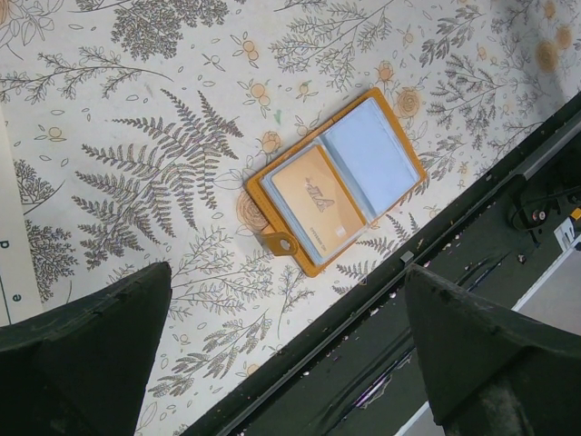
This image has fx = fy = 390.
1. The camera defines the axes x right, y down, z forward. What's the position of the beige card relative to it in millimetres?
(16, -33, 334)
